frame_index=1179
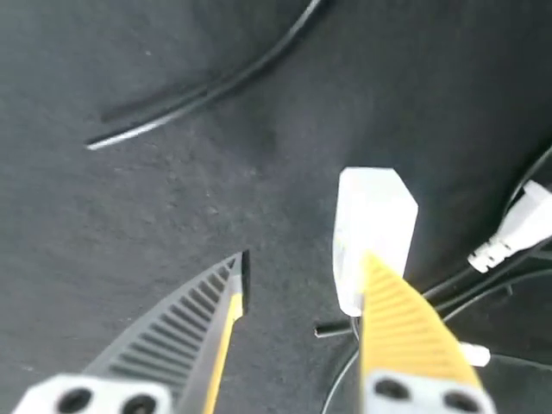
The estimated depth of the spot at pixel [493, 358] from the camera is 20.0 centimetres.
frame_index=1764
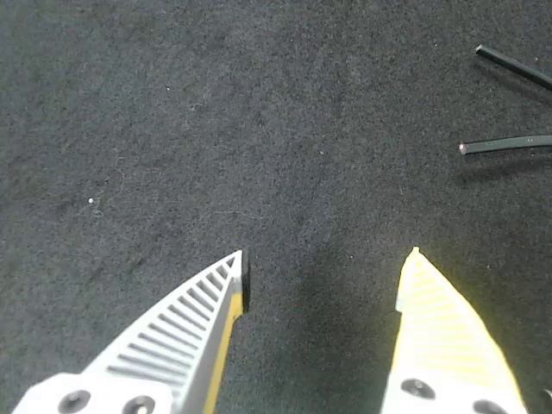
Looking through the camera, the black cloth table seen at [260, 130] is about 18.1 centimetres away.
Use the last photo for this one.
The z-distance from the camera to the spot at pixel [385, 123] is 18.1 centimetres.
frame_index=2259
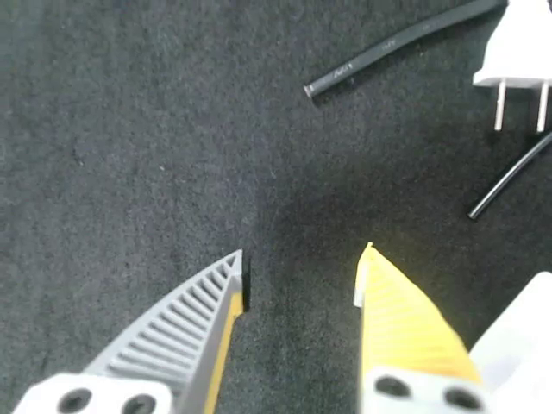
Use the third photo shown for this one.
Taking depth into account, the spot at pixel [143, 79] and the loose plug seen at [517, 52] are 11.8 centimetres apart.
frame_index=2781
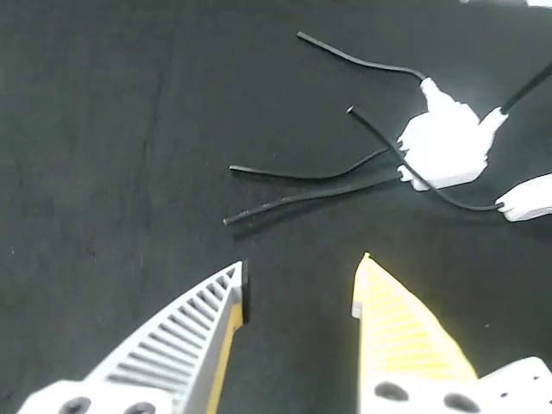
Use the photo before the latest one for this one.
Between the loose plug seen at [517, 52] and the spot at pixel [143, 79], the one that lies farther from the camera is the spot at pixel [143, 79].
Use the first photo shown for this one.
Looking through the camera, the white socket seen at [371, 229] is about 11.9 centimetres away.
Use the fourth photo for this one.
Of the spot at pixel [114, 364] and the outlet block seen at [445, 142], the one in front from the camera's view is the spot at pixel [114, 364].
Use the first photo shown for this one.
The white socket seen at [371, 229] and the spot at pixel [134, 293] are 10.5 centimetres apart.
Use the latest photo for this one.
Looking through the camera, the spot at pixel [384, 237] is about 26.1 centimetres away.
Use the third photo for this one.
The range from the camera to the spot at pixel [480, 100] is 13.0 centimetres.
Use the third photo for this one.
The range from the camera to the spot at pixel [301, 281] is 14.2 centimetres.
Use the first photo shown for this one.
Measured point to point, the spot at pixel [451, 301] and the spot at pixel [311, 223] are 7.8 centimetres apart.
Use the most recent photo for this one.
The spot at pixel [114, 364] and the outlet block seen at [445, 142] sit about 25.8 centimetres from each other.
